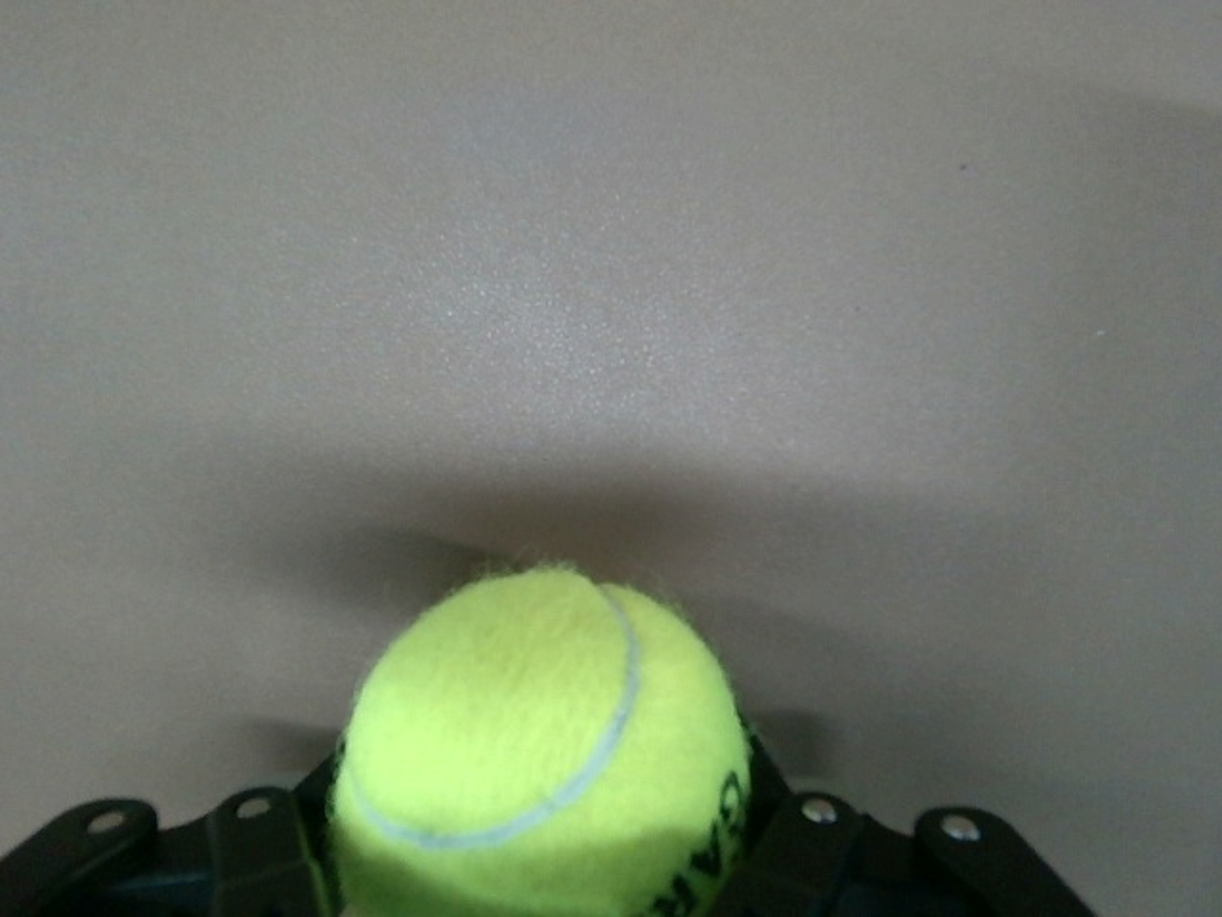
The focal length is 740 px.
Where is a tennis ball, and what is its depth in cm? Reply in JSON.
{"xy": [545, 755], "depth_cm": 9.8}
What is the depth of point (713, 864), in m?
0.101
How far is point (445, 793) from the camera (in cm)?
9.7
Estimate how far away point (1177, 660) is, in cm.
16.1
